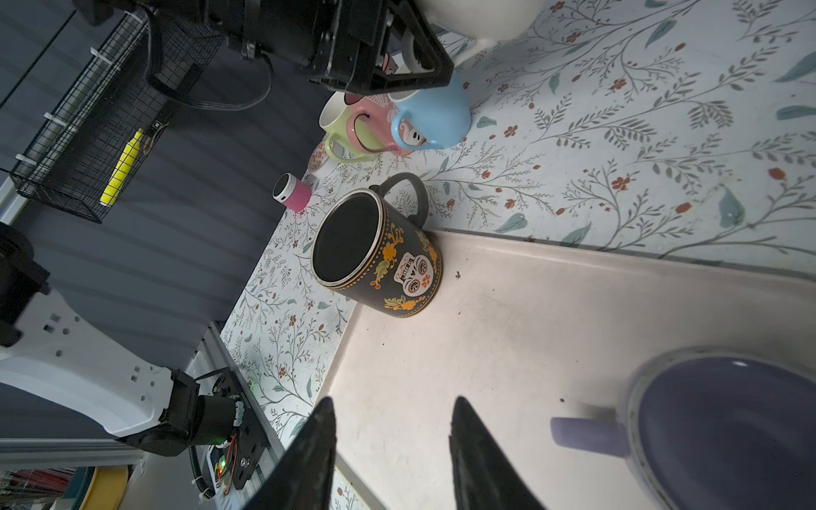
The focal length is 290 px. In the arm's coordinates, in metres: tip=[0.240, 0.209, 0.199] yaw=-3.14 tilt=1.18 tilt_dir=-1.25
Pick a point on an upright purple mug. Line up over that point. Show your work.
Upright purple mug: at (723, 424)
Where the gripper would land: (535, 437)
Gap right in the image ≈ 0.092 m
Gap up in the image ≈ -0.002 m
Image right, in the arm's axes = (cos(yaw), sin(yaw)) = (cos(-3.14), sin(-3.14)) = (-1.000, -0.002)
Image up, in the arm's axes = (-sin(yaw), cos(yaw)) = (0.002, -1.000)
Move = gap right × image right + gap up × image up = 0.092 × (-1.000, -0.002) + (-0.002) × (0.002, -1.000) = (-0.092, 0.002) m
New position = tip + move = (0.240, 0.209) + (-0.092, 0.002) = (0.148, 0.211) m
Distance to move = √((-0.092)² + 0.002²) = 0.092 m
Lined up to begin with (within 0.02 m)? 0.092 ≥ 0.02, so no
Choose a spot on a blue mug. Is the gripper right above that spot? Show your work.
Blue mug: at (434, 117)
Where the gripper would land: (535, 437)
Gap right in the image ≈ -0.016 m
Gap up in the image ≈ 0.321 m
Image right, in the arm's axes = (cos(yaw), sin(yaw)) = (cos(-3.14), sin(-3.14)) = (-1.000, -0.002)
Image up, in the arm's axes = (-sin(yaw), cos(yaw)) = (0.002, -1.000)
Move = gap right × image right + gap up × image up = -0.016 × (-1.000, -0.002) + 0.321 × (0.002, -1.000) = (0.017, -0.321) m
New position = tip + move = (0.240, 0.209) + (0.017, -0.321) = (0.257, -0.112) m
Distance to move = √(0.017² + (-0.321)²) = 0.321 m
Lined up (within 0.02 m)? 0.321 ≥ 0.02, so no
